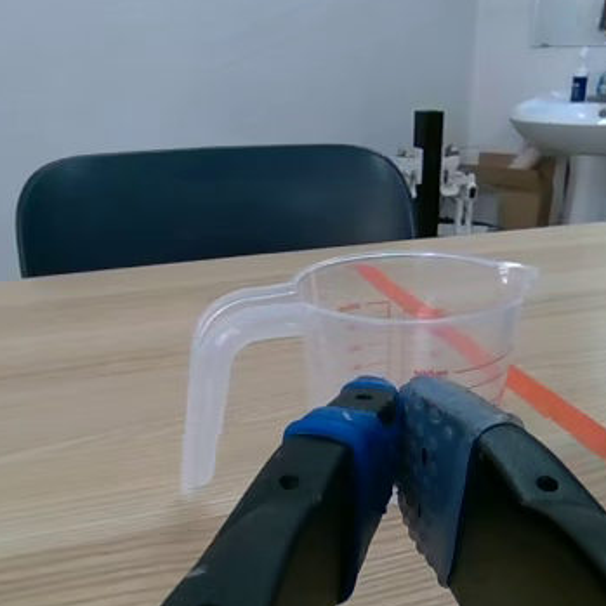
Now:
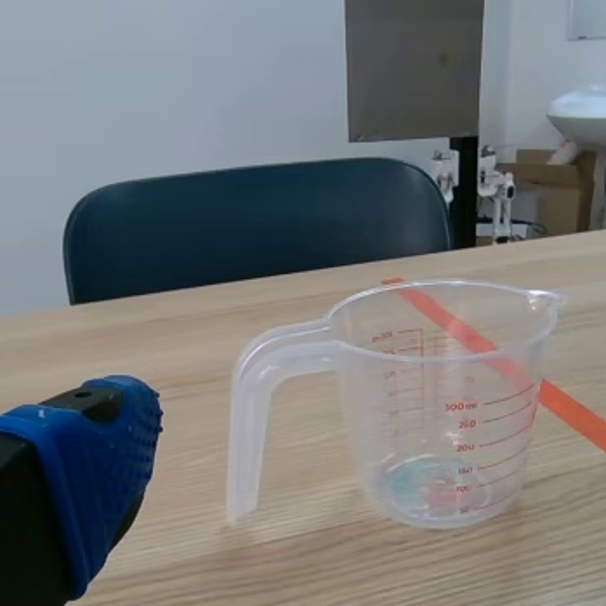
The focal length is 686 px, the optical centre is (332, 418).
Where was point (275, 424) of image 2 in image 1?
[233, 400]
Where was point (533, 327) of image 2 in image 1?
[505, 298]
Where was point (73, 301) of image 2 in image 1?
[25, 274]
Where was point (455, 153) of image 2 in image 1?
[419, 151]
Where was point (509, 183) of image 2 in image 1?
[471, 183]
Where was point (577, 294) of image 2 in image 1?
[540, 284]
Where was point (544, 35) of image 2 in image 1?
[509, 39]
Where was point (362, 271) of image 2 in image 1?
[325, 255]
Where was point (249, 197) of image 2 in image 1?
[211, 176]
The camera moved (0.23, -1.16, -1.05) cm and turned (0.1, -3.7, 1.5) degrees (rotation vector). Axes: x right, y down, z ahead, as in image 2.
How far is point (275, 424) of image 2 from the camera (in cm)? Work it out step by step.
In image 1: (233, 400)
Lens distortion: small
Corrected for the turn = (233, 400) rotated by (-0.1, 3.7, -1.5) degrees = (277, 403)
Parallax in y = 403 - 424 = -21 px
Pixels from centre = 403 - 418 = -15 px
Depth = (focal length × move down - pixels from centre × move ahead) / parallax = (686 × (-1.16) - (-15) × (-1.05)) / (-21) = (-795.76 - 15.75) / (-21) = -811.51 / (-21) = 38.6 cm
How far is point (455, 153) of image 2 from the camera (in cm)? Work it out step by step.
In image 1: (419, 151)
Lens distortion: small
Corrected for the turn = (419, 151) rotated by (-0.1, 3.7, -1.5) degrees = (457, 147)
Parallax in y = 147 - 153 = -6 px, too small to triangulate
Estimated depth ≈ 180.3 cm
